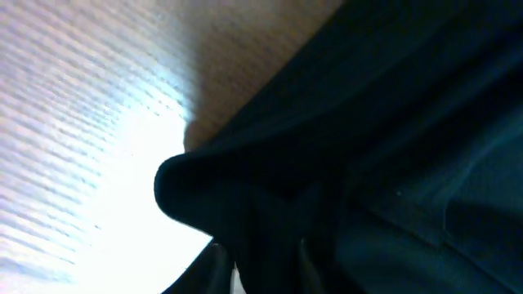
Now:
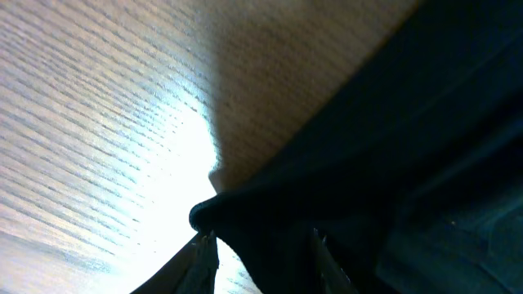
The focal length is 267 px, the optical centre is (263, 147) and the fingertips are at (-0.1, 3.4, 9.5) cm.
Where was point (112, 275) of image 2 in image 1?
[73, 285]
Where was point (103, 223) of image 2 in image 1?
[62, 231]
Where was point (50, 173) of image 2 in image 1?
[1, 181]
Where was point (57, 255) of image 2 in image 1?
[12, 267]
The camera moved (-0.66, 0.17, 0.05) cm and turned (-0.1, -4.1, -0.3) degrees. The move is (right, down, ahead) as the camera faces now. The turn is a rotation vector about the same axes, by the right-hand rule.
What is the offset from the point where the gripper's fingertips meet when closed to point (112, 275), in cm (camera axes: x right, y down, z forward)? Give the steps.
In image 1: (73, 285)
Lens distortion: small
Without the rotation = (73, 285) rotated by (0.1, 4.1, 0.3) degrees = (100, 277)
Shift in x = 100 − 112 = -12 px
Pixels from centre = 100 − 263 = -163 px
Depth = (focal length × move right − pixels from centre × move ahead) ÷ shift = (267 × (-0.66) − (-163) × 0.05) ÷ (-12) = (-176.22 − (-8.15)) ÷ (-12) = -168.07 ÷ (-12) = 14.0 cm
Right of the camera ≈ -8.1 cm
Down from the camera ≈ 6.8 cm
Offset = (right, down, depth) − fingertips = (-8.1, 6.8, 14.0) − (-0.1, 3.4, 9.5) = (-8.0, 3.4, 4.5) cm
Between the fingers? no
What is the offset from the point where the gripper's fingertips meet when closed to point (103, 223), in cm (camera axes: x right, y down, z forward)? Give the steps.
In image 1: (62, 231)
Lens distortion: small
Without the rotation = (62, 231) rotated by (0.1, 4.1, 0.3) degrees = (90, 225)
Shift in x = 90 − 103 = -13 px
Pixels from centre = 90 − 263 = -173 px
Depth = (focal length × move right − pixels from centre × move ahead) ÷ shift = (267 × (-0.66) − (-173) × 0.05) ÷ (-13) = (-176.22 − (-8.65)) ÷ (-13) = -167.57 ÷ (-13) = 12.9 cm
Right of the camera = (x − centre x) × depth ÷ focal length = (103 − 263) × 12.9 ÷ 267 = -7.7 cm
Down from the camera = (y − centre y) × depth ÷ focal length = (223 − 147) × 12.9 ÷ 267 = 3.7 cm
Offset = (right, down, depth) − fingertips = (-7.7, 3.7, 12.9) − (-0.1, 3.4, 9.5) = (-7.6, 0.3, 3.4) cm
Between the fingers? no
